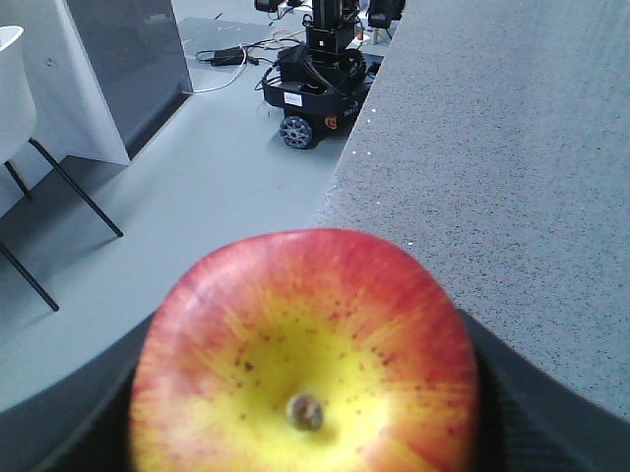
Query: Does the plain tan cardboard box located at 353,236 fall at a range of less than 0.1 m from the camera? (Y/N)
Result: Plain tan cardboard box not found
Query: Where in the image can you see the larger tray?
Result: Can't see any larger tray
Query: Is the gap between the camera and point 220,203 smaller than 1 m? (Y/N)
Result: N
Query: Which is at a greater distance from the camera, point 511,120 or the apple located at 304,344?
Result: Point 511,120
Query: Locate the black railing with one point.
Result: Not in the image
Query: Camera distance of point 114,87?
Result: 2.0 m
